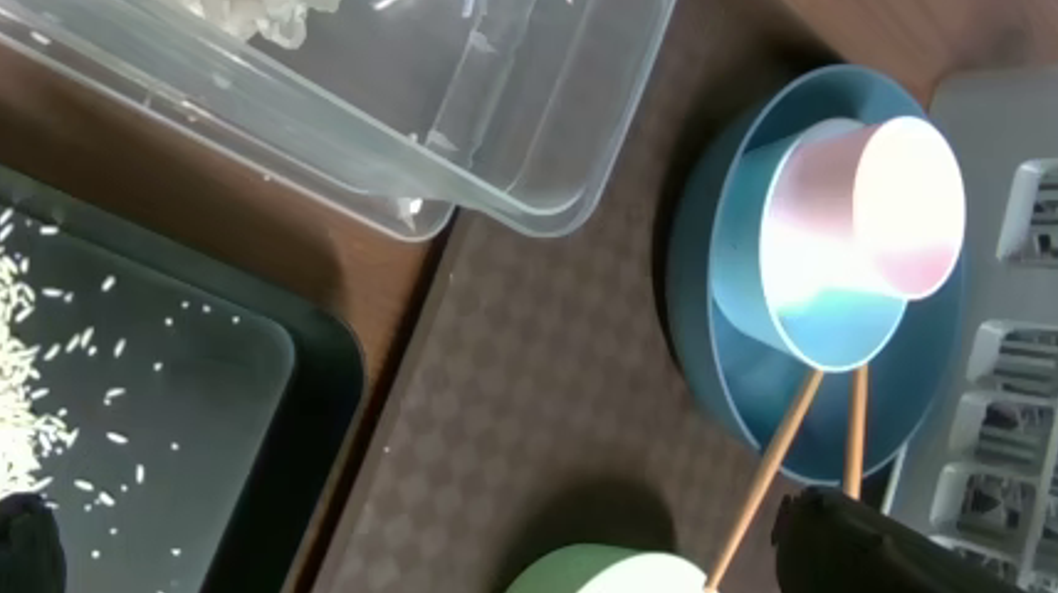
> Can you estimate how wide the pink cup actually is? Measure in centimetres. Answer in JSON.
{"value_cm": 8.6}
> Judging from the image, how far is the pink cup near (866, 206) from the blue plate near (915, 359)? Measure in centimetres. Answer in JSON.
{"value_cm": 16.0}
